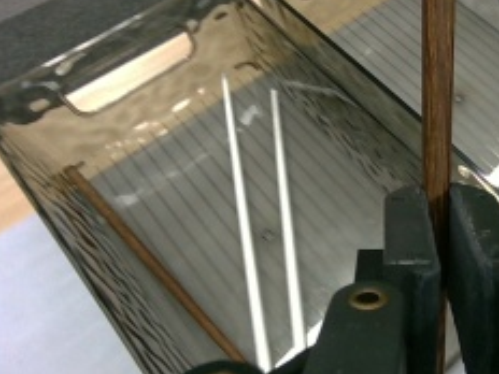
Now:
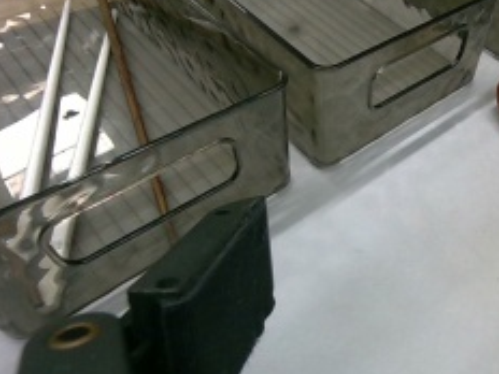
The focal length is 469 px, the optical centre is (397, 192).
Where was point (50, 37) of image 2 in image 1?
[221, 133]
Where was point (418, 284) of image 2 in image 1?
out of view
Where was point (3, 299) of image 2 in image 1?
out of view
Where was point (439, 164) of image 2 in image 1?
out of view
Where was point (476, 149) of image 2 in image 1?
out of view
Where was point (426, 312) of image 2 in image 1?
out of view
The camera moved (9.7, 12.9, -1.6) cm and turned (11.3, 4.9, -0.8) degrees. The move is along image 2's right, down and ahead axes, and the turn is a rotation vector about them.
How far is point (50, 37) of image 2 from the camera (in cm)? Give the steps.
Match in image 1: (221, 133)
Lens distortion: small
Corrected for the turn = (221, 133) rotated by (-11.3, -4.9, 0.8) degrees = (175, 223)
Disparity in y = 223 − 37 = 186 px
Pixels from centre = 223 − 192 = 31 px
Depth = (focal length × move down − pixels from centre × move ahead) ÷ disparity = (469 × 12.9 − 31 × (-1.6)) ÷ 186 = (6050.1 − (-49.6)) ÷ 186 = 6099.7 ÷ 186 = 32.8 cm
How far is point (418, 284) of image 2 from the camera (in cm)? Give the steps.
Match in image 1: out of view, so can't triangulate
Estimated depth ≈ 24.6 cm
